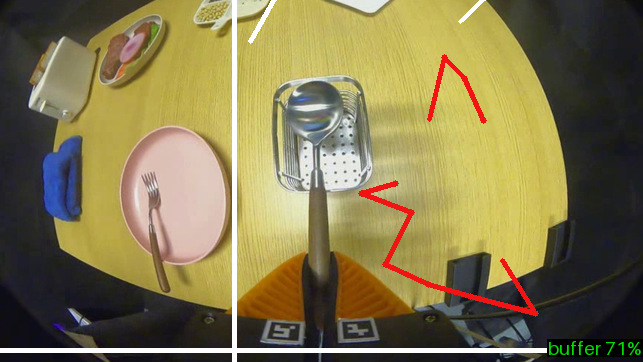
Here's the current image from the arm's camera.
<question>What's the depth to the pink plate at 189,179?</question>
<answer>about 11.5in</answer>
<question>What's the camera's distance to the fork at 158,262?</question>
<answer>about 10.2in</answer>
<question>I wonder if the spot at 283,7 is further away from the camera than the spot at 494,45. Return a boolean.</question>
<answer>true</answer>
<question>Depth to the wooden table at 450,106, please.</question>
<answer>about 10.2in</answer>
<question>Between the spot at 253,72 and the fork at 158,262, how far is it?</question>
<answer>about 13.3in</answer>
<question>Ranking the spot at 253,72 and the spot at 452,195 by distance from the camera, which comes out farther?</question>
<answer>the spot at 253,72</answer>
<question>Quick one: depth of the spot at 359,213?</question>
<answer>about 10.5in</answer>
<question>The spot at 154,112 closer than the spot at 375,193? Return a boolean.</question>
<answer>false</answer>
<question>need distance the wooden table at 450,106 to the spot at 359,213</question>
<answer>about 7.5in</answer>
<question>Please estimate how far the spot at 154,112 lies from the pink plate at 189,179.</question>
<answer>about 6.3in</answer>
